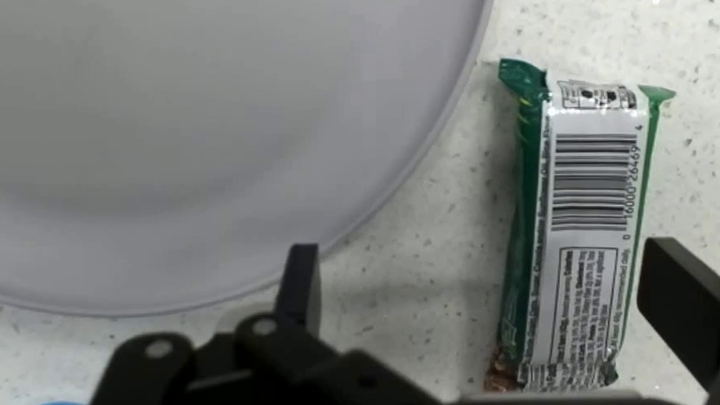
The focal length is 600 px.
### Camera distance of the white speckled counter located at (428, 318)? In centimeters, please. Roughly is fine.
It's roughly 23 centimeters from the lens.

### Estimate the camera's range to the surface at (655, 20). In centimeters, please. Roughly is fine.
Estimated at 20 centimeters.

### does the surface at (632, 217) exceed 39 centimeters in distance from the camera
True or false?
False

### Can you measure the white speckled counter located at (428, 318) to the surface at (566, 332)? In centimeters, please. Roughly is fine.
I'd say 5 centimeters.

